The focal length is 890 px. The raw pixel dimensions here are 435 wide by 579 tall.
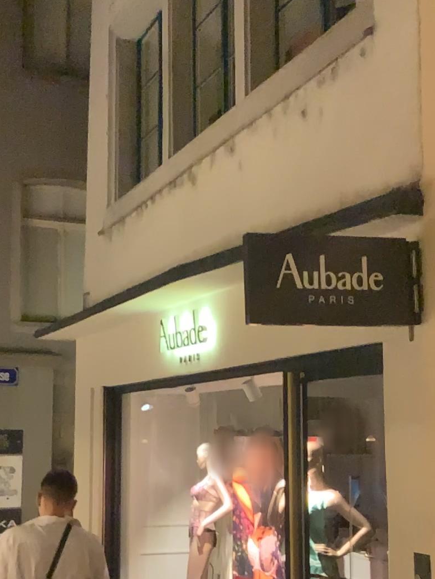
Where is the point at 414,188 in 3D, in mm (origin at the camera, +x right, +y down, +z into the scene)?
(831, -425, 3849)

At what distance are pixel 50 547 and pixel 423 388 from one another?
5.66ft

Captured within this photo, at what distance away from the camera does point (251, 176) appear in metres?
4.92

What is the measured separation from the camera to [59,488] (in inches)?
155

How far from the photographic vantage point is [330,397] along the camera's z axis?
4991 millimetres

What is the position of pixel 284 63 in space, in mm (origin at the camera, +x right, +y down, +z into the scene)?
(358, -1209, 4861)

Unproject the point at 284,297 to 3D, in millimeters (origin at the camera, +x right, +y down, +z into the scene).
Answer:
(274, 32, 3661)

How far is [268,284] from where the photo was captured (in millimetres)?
3748

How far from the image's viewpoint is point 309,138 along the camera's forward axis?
4631 millimetres

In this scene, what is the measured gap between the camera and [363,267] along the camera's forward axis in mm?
3703

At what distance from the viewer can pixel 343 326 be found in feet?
12.2

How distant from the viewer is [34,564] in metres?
3.78

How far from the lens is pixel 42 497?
12.9 feet
